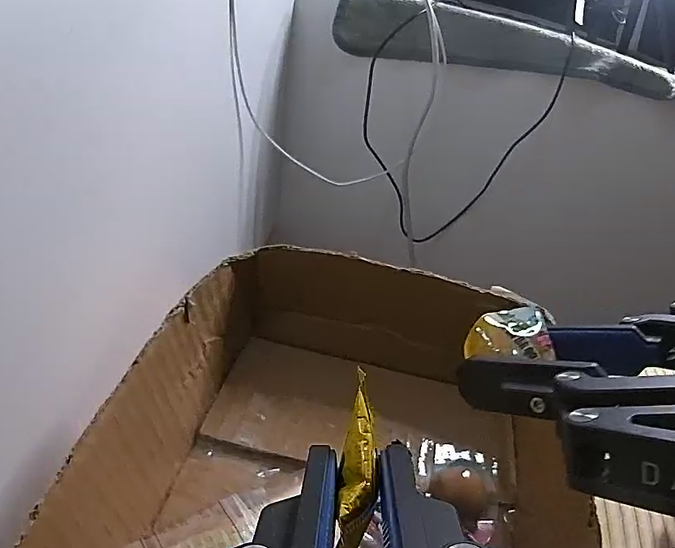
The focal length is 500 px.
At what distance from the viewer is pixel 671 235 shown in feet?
1.93

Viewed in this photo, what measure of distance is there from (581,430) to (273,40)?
0.49m

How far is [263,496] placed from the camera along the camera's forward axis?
0.518 feet

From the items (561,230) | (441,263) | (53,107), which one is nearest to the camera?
(53,107)

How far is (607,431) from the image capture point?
0.281 feet

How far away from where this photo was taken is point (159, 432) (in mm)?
191

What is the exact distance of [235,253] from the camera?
0.51 m

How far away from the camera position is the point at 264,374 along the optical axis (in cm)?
26.1

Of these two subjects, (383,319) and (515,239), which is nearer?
(383,319)

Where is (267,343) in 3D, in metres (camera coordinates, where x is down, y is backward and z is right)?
(0.039, -0.283, -0.040)

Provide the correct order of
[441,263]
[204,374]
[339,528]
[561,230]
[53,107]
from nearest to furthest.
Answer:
[339,528] → [53,107] → [204,374] → [561,230] → [441,263]

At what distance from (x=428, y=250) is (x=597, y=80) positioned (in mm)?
318

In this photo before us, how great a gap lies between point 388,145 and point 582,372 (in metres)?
0.51

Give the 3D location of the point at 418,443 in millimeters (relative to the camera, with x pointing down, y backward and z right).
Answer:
(83, -235, 40)

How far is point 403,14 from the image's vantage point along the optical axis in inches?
19.97

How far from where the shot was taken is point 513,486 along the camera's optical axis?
21.5 cm

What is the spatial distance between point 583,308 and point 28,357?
0.69m

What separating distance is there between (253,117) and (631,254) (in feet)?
1.72

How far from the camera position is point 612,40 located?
0.59 metres

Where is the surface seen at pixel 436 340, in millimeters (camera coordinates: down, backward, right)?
(36, -265, 54)

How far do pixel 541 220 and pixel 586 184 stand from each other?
0.08m

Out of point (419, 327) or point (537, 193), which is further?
point (537, 193)

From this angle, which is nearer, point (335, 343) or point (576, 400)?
point (576, 400)
